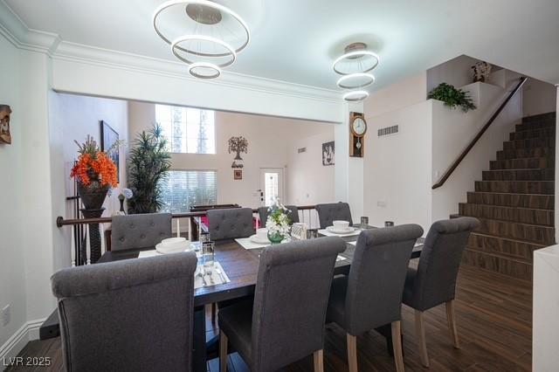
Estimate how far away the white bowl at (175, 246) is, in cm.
175.3
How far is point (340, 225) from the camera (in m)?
2.572
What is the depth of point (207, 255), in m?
1.648
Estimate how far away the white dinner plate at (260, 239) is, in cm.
218.4
